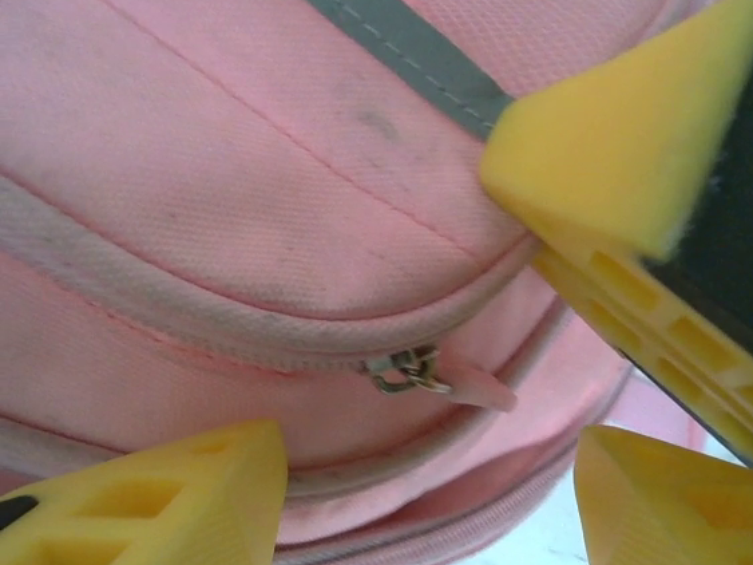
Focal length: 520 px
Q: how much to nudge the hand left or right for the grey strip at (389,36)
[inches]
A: left: 0.3 inches
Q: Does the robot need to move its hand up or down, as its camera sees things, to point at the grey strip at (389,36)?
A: up
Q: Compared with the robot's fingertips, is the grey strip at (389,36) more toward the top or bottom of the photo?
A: top
